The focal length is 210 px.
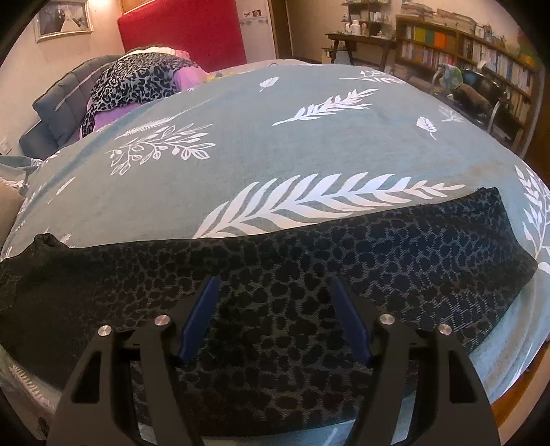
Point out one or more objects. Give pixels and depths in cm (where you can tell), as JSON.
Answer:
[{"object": "red headboard", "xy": [182, 31]}, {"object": "dark leopard-print pants", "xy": [343, 260], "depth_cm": 13.2}]

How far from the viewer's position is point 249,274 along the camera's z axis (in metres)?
0.135

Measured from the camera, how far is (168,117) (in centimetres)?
44.8

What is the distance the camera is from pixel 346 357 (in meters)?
0.093

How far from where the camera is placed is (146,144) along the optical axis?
37.2cm

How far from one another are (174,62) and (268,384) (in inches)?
49.06

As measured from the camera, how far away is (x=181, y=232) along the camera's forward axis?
0.648ft

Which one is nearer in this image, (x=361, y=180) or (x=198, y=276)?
(x=198, y=276)

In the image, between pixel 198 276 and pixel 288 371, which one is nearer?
pixel 288 371

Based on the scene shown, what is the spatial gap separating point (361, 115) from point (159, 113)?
512mm

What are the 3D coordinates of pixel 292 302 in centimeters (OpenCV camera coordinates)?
(1.2, 4.7, 12.1)

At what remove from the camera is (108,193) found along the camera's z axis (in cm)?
27.6

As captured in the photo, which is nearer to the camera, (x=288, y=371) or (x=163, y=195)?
(x=288, y=371)

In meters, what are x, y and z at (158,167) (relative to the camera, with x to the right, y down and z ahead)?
(-0.182, -0.092, 0.295)

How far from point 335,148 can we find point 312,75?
396mm

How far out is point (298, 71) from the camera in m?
0.509

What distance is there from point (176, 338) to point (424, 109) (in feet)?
1.826

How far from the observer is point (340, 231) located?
0.141 m
